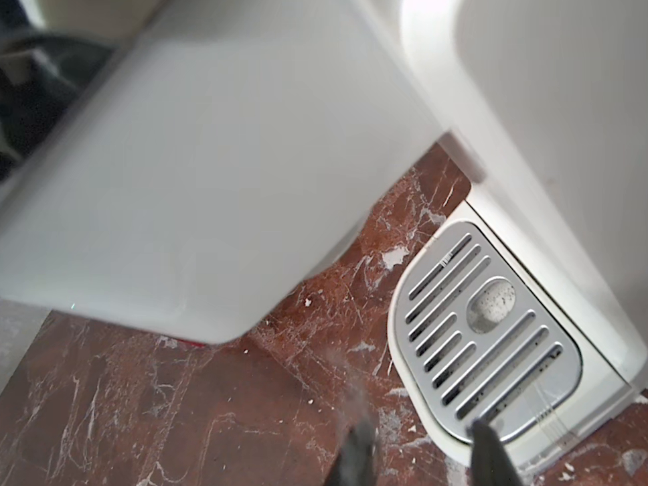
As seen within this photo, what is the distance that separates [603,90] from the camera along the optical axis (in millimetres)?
75

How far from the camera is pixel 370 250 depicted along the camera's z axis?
1.049 ft

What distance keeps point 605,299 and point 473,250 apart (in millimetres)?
120

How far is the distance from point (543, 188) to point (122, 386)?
481 mm

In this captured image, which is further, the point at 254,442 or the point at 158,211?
the point at 254,442

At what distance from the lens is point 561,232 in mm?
98

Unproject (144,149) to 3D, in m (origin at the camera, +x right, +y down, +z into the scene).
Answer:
(-0.028, -0.014, 0.078)

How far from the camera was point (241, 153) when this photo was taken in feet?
0.27

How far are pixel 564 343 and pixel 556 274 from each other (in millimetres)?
30

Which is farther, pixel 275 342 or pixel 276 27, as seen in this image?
pixel 275 342

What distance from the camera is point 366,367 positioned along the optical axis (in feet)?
0.94

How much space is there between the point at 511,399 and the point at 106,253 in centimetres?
17.2

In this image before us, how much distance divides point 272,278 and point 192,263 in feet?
0.06

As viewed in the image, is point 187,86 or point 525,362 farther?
point 525,362

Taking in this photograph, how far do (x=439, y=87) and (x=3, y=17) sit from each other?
57 millimetres

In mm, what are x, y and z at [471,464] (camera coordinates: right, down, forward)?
(27, 36, 81)

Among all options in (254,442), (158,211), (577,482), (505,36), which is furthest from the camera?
(254,442)

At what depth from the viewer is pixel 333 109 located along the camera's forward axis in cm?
8.2

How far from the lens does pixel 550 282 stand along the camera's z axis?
0.658 ft

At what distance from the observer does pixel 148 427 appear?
0.43 m

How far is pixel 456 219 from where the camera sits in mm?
255

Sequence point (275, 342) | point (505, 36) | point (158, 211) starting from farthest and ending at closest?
point (275, 342)
point (158, 211)
point (505, 36)

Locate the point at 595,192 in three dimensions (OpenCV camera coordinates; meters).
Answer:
(0.061, -0.010, 0.091)
